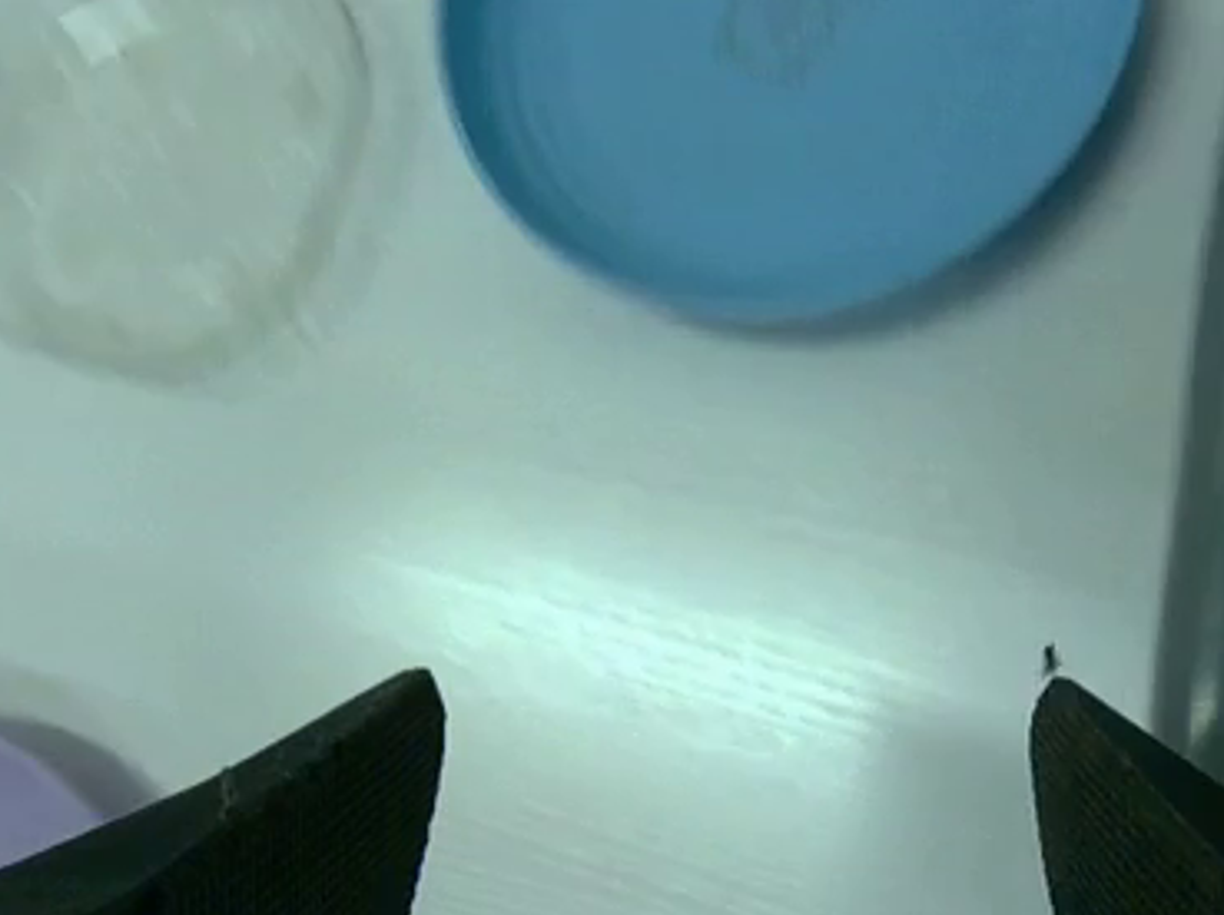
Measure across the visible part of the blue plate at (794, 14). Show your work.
Real size ≈ 20.6 cm
Edge pixels: (442, 36), (1132, 36)
Apparent size = 1132 − 442 = 690 px
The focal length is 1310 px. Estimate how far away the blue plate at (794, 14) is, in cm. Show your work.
Depth = focal length × real size / apparent size = 1310 × 20.6 / 690 = 39.1 cm
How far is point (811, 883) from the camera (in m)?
0.354
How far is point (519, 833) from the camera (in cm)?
37.5
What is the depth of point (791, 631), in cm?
36.6
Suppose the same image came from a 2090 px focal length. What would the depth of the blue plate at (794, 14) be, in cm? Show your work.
Depth = focal length × real size / apparent size = 2090 × 20.6 / 690 = 62.4 cm
